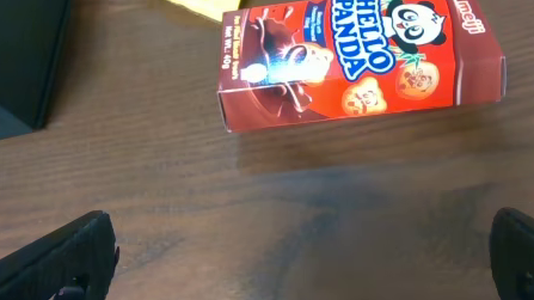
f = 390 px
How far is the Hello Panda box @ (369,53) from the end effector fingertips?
118 mm
